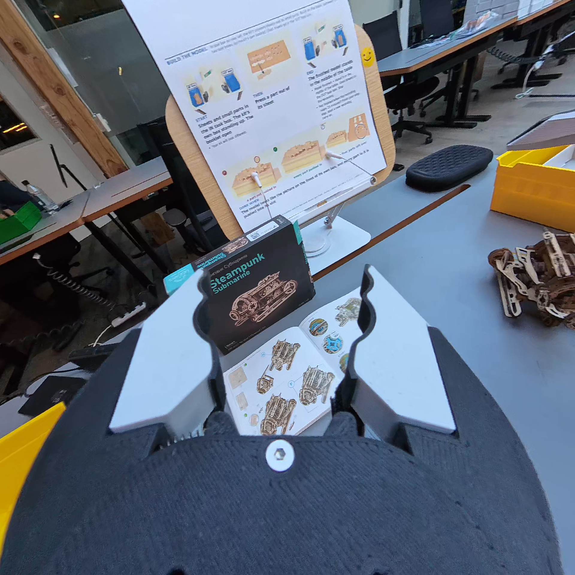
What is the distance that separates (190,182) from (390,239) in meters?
0.91

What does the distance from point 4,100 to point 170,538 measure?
15.339ft

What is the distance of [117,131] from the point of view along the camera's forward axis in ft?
10.14

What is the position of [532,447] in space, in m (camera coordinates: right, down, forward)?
(0.245, 0.160, 0.241)

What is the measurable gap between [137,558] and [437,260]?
50.5cm

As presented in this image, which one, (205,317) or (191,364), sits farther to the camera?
(205,317)

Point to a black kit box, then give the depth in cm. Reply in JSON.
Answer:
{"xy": [261, 289], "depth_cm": 37.5}

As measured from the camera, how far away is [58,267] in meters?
1.39

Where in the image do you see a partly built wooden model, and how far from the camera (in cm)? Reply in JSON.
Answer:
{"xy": [541, 286], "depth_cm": 29.4}

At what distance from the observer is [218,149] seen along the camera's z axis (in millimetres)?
345

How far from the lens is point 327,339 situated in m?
0.38

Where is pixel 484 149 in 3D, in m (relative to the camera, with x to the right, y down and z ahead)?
(0.477, -0.333, 0.583)

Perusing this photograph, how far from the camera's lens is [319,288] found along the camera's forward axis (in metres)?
0.47

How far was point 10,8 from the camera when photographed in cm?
147.1

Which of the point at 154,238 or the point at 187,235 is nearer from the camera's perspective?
the point at 187,235

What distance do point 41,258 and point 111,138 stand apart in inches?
102.33

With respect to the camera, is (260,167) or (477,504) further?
(260,167)

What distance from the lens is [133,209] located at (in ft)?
4.65

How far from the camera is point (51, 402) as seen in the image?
1.385 ft

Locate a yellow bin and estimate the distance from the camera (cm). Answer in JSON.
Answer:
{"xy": [529, 190], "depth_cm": 41.3}

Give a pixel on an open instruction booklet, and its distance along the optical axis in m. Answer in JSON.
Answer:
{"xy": [286, 382], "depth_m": 0.349}
